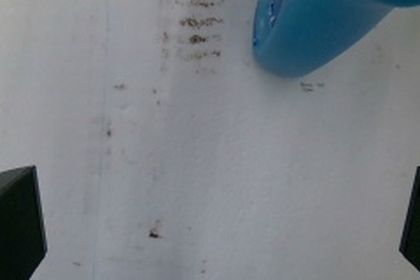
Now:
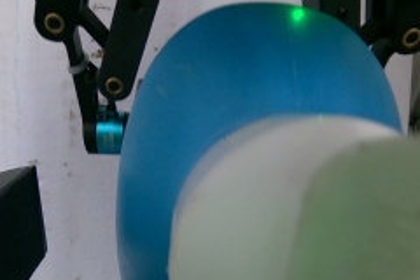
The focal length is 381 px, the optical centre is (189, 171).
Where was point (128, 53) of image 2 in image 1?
moved
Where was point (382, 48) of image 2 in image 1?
moved
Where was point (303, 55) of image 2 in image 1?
moved
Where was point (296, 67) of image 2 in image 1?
moved
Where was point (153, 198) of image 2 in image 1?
moved
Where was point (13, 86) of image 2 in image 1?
[103, 1]
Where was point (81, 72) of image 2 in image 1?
moved
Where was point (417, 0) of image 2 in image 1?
moved
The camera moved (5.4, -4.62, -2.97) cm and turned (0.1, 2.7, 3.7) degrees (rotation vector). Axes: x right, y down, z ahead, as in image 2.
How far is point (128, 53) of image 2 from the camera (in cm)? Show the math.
In image 1: it moved, so can't triangulate
Depth ~ 10.6 cm
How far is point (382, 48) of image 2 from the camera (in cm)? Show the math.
In image 1: it moved, so can't triangulate
Depth ~ 11.4 cm
